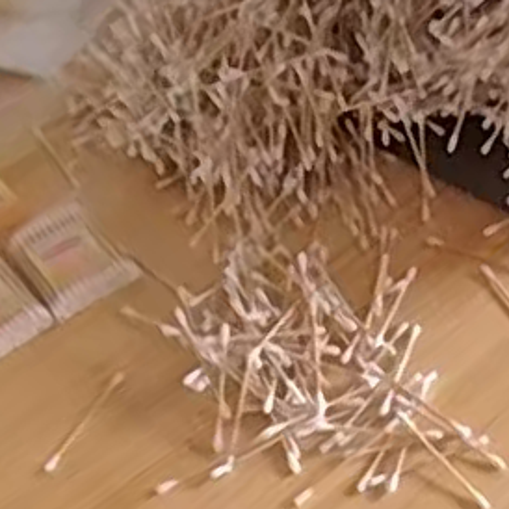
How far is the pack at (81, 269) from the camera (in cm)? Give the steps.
Endpoints: (40, 214), (102, 298)
True span ≈ 6.7 cm
Span in pixels = √((102 − 40)² + (298 − 214)²) = 104 px
Focal length ≈ 1070 px
Depth = focal length × true span / span in pixels = 1070 × 6.7 / 104 = 68.9 cm
